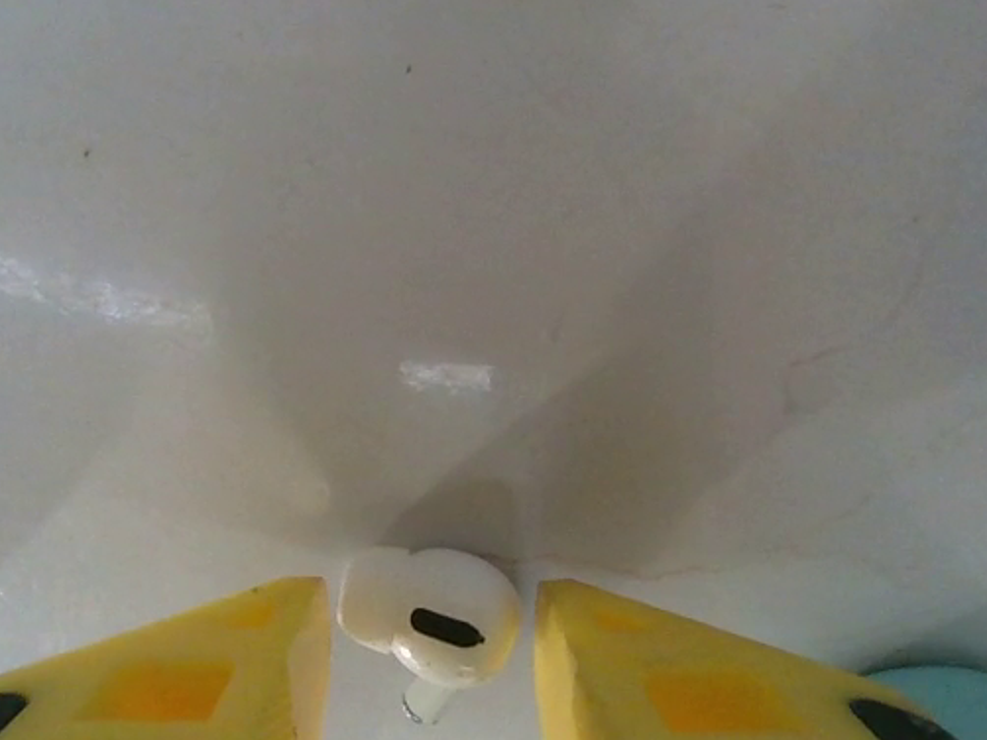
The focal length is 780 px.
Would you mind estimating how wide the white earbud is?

17 millimeters.

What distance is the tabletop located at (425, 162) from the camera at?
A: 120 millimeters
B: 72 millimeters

B

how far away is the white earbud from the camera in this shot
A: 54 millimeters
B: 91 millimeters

B

